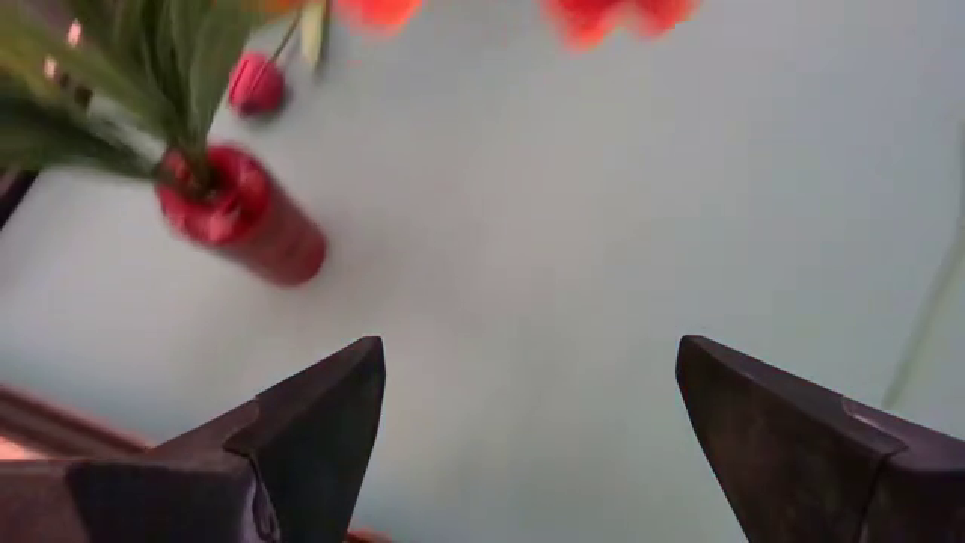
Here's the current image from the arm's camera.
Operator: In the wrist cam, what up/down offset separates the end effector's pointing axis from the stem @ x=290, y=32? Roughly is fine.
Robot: 103 millimetres up.
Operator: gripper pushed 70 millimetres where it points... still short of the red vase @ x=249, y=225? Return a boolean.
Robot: True
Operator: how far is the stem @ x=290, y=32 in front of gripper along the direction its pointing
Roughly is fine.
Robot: Approximately 306 millimetres.
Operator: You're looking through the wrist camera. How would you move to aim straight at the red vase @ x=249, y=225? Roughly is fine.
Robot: 118 millimetres to the left / 2 millimetres up.
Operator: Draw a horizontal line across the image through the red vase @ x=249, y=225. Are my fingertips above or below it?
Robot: Below.
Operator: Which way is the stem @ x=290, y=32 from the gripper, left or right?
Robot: Left.
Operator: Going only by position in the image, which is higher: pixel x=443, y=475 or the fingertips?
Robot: The fingertips.
